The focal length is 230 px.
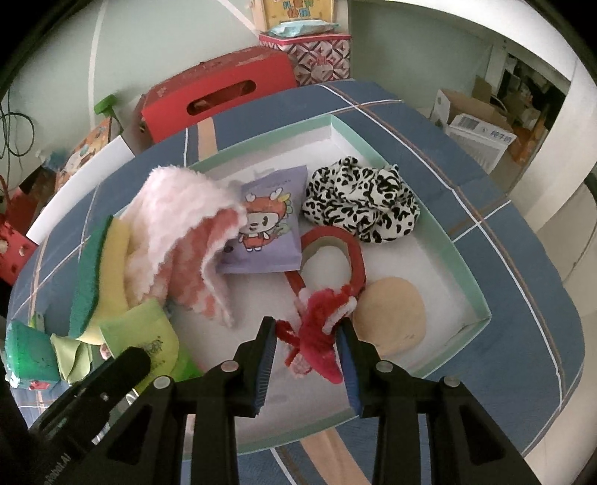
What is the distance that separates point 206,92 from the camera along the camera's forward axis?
1.098 ft

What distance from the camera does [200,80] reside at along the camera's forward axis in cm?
31.4

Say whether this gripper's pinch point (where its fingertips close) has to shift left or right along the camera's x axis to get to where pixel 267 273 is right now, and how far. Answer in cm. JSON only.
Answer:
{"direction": "left", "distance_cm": 2.6}

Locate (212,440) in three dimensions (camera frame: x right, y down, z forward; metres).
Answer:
(-0.023, 0.046, 0.043)

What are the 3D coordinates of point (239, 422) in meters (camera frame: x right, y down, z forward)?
(-0.042, 0.107, 0.124)

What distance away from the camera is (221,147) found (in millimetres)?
245

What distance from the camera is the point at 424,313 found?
0.13 metres

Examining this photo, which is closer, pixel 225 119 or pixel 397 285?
pixel 397 285

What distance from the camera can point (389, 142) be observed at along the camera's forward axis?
0.698 ft

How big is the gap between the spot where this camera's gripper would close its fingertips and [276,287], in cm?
4.2

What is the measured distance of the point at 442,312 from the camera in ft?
0.46

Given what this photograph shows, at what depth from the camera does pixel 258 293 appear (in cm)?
16.0

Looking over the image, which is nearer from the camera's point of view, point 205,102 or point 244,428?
point 244,428

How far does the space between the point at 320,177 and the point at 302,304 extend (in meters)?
0.10

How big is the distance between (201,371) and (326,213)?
0.14m

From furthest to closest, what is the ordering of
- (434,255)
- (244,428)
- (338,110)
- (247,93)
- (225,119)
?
(247,93)
(225,119)
(338,110)
(434,255)
(244,428)

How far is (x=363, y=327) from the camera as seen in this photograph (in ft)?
0.43

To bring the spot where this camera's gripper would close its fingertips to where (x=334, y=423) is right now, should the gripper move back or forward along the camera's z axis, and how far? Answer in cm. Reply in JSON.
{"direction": "back", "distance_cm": 2.8}

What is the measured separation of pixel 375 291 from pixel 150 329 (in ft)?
0.47

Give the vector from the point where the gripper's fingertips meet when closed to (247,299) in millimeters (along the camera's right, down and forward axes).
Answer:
(-40, -11, 30)

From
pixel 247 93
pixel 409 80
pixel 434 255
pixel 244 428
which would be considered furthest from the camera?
pixel 409 80

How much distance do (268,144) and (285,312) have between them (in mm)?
161

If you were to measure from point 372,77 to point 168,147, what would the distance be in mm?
835

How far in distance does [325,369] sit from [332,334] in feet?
0.06

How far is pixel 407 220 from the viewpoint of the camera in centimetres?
13.8

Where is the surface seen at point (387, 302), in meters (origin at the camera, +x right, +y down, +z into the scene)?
(0.053, 0.024, 0.135)
